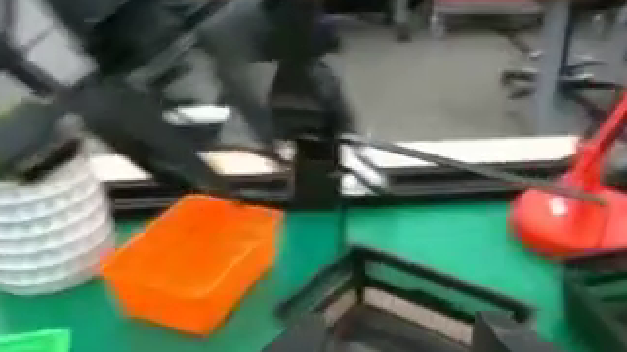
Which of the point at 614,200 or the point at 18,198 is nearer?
the point at 18,198

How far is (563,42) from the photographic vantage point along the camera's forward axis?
2797mm

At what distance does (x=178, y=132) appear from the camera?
0.980 feet

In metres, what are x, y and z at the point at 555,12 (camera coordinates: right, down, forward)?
(1.047, -0.700, 2.745)

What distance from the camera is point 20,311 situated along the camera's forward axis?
0.588 m

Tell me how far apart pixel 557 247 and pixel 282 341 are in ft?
1.941

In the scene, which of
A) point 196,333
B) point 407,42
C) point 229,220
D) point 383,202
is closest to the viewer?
point 196,333

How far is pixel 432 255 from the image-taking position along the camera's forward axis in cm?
65.0

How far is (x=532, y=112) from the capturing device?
2990mm

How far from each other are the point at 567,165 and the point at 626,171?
8.7cm

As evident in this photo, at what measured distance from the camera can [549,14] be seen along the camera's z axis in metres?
2.762

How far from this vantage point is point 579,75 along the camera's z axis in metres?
3.380

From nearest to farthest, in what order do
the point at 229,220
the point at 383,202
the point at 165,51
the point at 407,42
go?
1. the point at 165,51
2. the point at 229,220
3. the point at 383,202
4. the point at 407,42

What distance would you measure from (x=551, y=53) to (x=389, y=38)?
6.213 ft

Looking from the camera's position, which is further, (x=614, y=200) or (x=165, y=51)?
(x=614, y=200)

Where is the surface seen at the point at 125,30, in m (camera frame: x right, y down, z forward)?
(-0.080, -0.062, 0.280)

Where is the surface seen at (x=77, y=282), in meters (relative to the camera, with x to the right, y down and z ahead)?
(-0.230, 0.105, 0.618)

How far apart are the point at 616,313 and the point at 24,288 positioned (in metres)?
0.552

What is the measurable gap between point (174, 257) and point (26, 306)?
0.471 feet

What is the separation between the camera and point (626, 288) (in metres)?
0.569

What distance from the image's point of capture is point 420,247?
66.2 centimetres

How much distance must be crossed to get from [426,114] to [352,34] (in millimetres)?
1649

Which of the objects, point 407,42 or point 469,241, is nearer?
point 469,241
